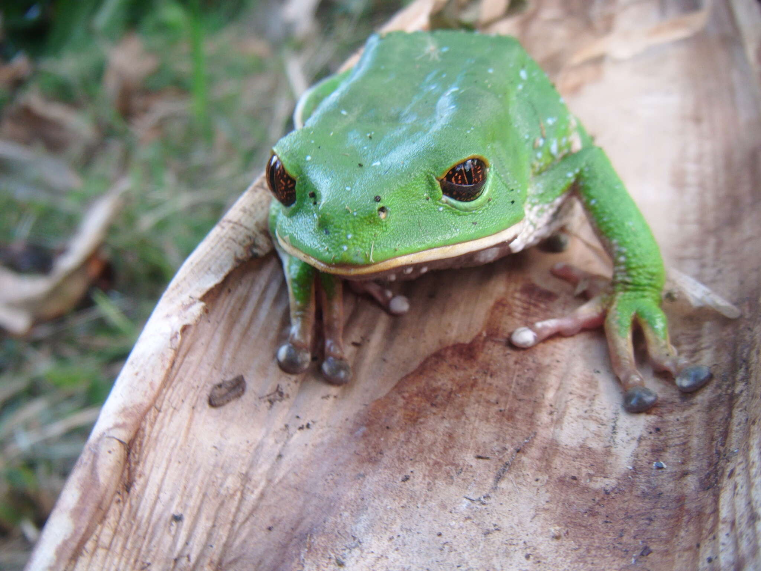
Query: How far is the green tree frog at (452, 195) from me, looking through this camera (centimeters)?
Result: 12.0 centimeters
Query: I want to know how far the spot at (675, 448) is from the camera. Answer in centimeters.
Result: 11.6 centimeters
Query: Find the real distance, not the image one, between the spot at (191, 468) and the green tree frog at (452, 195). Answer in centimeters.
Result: 4.9 centimeters
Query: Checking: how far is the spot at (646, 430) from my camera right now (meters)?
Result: 0.119 meters
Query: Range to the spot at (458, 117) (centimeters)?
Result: 12.5 centimeters
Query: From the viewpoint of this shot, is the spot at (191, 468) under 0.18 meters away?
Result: yes
